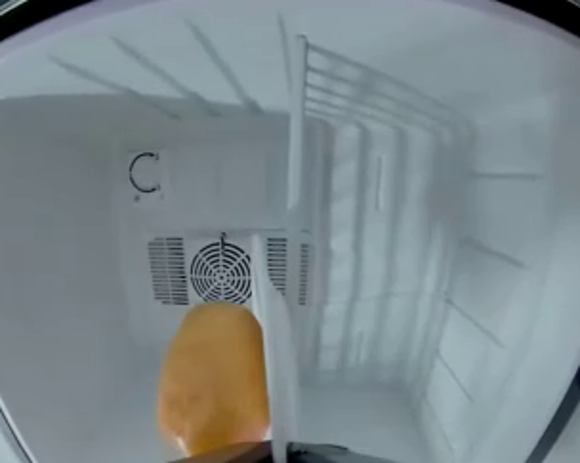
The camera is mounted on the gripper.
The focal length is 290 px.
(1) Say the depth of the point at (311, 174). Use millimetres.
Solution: 318 mm
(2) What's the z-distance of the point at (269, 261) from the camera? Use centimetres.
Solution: 33.0 cm
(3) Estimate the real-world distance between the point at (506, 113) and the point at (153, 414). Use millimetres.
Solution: 479 mm
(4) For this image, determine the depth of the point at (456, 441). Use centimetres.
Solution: 20.6 cm
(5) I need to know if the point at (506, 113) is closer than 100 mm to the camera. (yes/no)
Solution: no
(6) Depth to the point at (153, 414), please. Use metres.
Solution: 0.290 m
